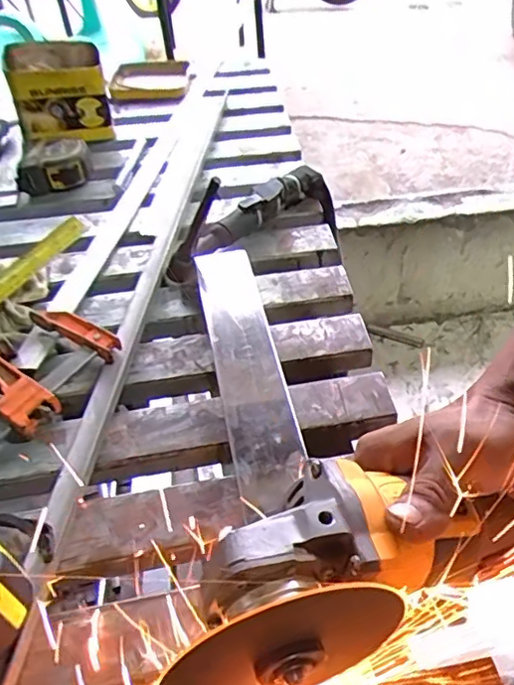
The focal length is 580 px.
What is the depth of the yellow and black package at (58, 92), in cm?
74.5
